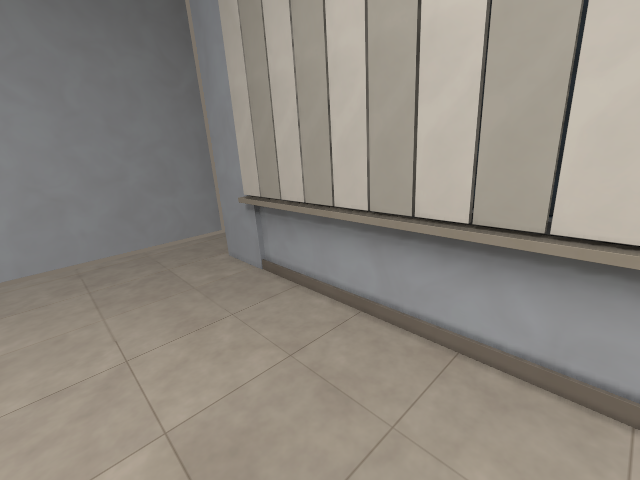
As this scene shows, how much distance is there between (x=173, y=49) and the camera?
336.3 centimetres

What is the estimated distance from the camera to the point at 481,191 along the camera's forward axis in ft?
3.826

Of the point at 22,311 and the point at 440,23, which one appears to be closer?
the point at 440,23

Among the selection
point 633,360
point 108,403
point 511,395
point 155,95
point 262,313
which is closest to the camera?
point 633,360

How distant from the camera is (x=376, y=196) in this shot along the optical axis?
152.7 centimetres

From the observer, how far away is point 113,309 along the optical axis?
211.9cm

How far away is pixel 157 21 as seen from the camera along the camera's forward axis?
321.6 cm

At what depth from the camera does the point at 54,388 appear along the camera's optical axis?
141.0cm

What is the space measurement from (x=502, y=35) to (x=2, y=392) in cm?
251.3

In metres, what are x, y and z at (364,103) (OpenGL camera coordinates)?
(0.211, 0.648, -1.446)

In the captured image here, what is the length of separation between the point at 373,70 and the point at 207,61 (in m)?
1.739

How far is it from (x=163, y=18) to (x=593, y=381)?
4.477 m

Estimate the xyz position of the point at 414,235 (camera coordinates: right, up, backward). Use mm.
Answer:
(477, 23, -1539)

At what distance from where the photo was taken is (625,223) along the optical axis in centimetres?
90.0

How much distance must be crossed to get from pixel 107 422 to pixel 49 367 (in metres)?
0.646

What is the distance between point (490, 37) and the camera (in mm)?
1027

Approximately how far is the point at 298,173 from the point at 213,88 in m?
1.260

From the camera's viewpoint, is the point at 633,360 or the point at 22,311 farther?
the point at 22,311

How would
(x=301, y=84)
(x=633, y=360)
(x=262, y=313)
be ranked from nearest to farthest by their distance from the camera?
(x=633, y=360), (x=301, y=84), (x=262, y=313)

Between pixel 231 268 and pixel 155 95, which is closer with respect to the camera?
pixel 231 268

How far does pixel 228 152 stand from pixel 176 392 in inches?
74.46

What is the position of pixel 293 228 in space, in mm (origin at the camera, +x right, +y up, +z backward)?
(-197, 86, -2266)

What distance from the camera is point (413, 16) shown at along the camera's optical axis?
1.190m
